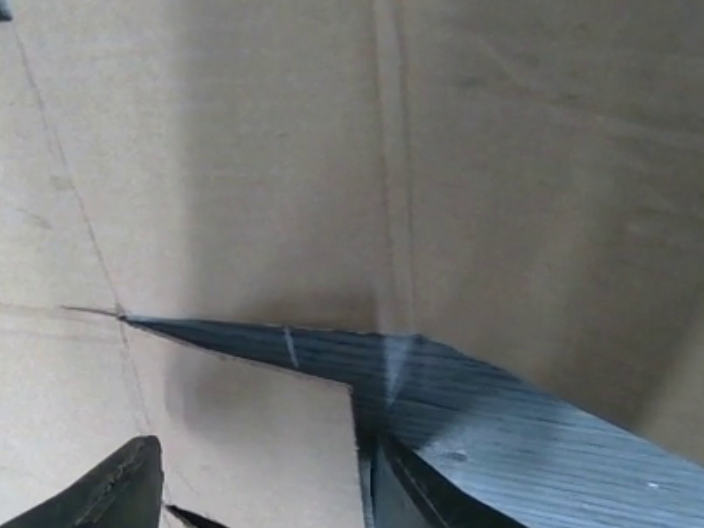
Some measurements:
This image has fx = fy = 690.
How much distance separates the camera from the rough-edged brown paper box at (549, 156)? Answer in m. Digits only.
0.10
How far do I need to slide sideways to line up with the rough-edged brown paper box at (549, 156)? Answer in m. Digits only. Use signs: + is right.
+0.04
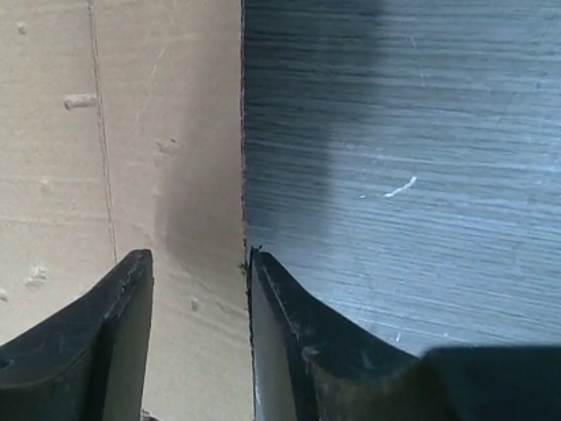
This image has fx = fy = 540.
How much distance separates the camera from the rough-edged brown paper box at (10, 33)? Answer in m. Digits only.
0.17
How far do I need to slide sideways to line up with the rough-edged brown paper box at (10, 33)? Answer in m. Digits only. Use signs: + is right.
-0.06
